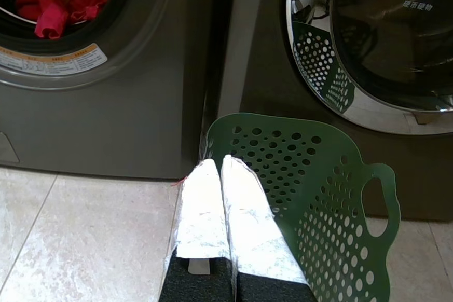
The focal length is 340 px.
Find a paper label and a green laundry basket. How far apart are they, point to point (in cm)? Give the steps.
Paper label: pixel (71, 63), depth: about 64.5 cm
Green laundry basket: pixel (302, 155), depth: about 69.9 cm
Offset in the image plane: about 49.2 cm
Depth offset = 69.9 - 64.5 = 5.4 cm
Distance = sqrt(offset in the image plane^2 + depth offset^2) = sqrt(49.2^2 + 5.4^2) = 49.5 cm
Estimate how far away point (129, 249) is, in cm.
81.0
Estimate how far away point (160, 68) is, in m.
0.652
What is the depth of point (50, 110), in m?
0.749
